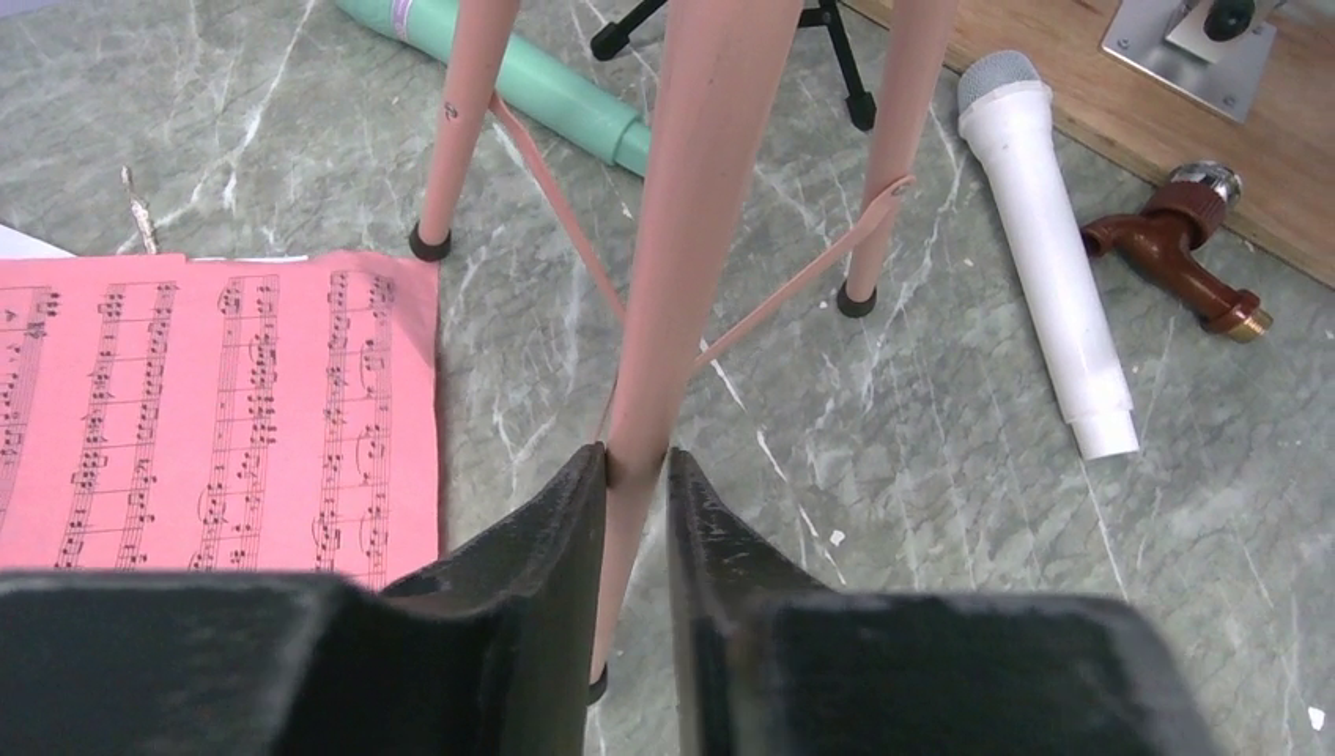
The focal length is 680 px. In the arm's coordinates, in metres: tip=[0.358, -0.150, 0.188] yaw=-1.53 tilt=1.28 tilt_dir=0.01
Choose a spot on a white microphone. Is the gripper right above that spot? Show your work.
White microphone: pixel (1003, 90)
Spot straight below the gripper: (638, 461)
Error right in the image ≈ 0.203 m
Error up in the image ≈ 0.251 m
Image right, in the arm's axes = (cos(yaw), sin(yaw)) = (cos(-1.53), sin(-1.53)) = (0.041, -0.999)
Image up, in the arm's axes = (-sin(yaw), cos(yaw)) = (0.999, 0.041)
Move = error right × image right + error up × image up = 0.203 × (0.041, -0.999) + 0.251 × (0.999, 0.041) = (0.259, -0.193) m
Goal = tip + move = (0.358, -0.150) + (0.259, -0.193) = (0.617, -0.343) m
Distance to move = √(0.259² + (-0.193)²) = 0.323 m
Lined up (within 0.02 m)? 0.323 ≥ 0.02, so no
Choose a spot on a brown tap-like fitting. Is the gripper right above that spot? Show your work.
Brown tap-like fitting: pixel (1156, 237)
Spot straight below the gripper: (638, 461)
Error right in the image ≈ 0.297 m
Error up in the image ≈ 0.181 m
Image right, in the arm's axes = (cos(yaw), sin(yaw)) = (cos(-1.53), sin(-1.53)) = (0.041, -0.999)
Image up, in the arm's axes = (-sin(yaw), cos(yaw)) = (0.999, 0.041)
Move = error right × image right + error up × image up = 0.297 × (0.041, -0.999) + 0.181 × (0.999, 0.041) = (0.193, -0.289) m
Goal = tip + move = (0.358, -0.150) + (0.193, -0.289) = (0.551, -0.439) m
Distance to move = √(0.193² + (-0.289)²) = 0.348 m
Lined up (within 0.02 m)? 0.348 ≥ 0.02, so no
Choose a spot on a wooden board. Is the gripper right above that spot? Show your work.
Wooden board: pixel (1124, 114)
Spot straight below the gripper: (638, 461)
Error right in the image ≈ 0.308 m
Error up in the image ≈ 0.277 m
Image right, in the arm's axes = (cos(yaw), sin(yaw)) = (cos(-1.53), sin(-1.53)) = (0.041, -0.999)
Image up, in the arm's axes = (-sin(yaw), cos(yaw)) = (0.999, 0.041)
Move = error right × image right + error up × image up = 0.308 × (0.041, -0.999) + 0.277 × (0.999, 0.041) = (0.289, -0.296) m
Goal = tip + move = (0.358, -0.150) + (0.289, -0.296) = (0.647, -0.446) m
Distance to move = √(0.289² + (-0.296)²) = 0.414 m
Lined up (within 0.02 m)? 0.414 ≥ 0.02, so no
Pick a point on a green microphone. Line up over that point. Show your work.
Green microphone: pixel (543, 90)
Spot straight below the gripper: (638, 461)
Error right in the image ≈ -0.046 m
Error up in the image ≈ 0.237 m
Image right, in the arm's axes = (cos(yaw), sin(yaw)) = (cos(-1.53), sin(-1.53)) = (0.041, -0.999)
Image up, in the arm's axes = (-sin(yaw), cos(yaw)) = (0.999, 0.041)
Move = error right × image right + error up × image up = -0.046 × (0.041, -0.999) + 0.237 × (0.999, 0.041) = (0.235, 0.056) m
Goal = tip + move = (0.358, -0.150) + (0.235, 0.056) = (0.593, -0.094) m
Distance to move = √(0.235² + 0.056²) = 0.242 m
Lined up already (within 0.02 m)? 0.242 ≥ 0.02, so no
